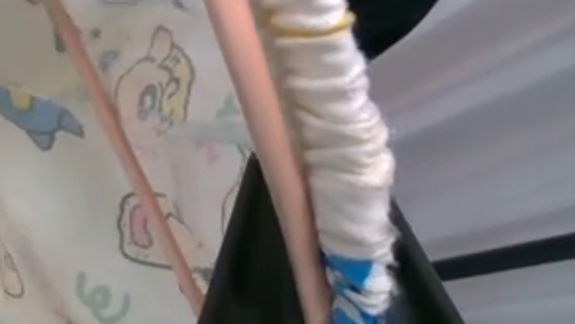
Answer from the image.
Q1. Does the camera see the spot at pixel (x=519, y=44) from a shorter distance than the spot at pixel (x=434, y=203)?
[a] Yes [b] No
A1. a

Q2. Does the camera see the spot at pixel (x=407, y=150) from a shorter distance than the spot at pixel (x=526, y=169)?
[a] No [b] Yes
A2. a

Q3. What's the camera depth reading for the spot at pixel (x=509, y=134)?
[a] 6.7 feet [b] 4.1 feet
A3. b

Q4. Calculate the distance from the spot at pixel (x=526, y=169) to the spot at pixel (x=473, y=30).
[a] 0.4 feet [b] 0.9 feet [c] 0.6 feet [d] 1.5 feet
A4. b

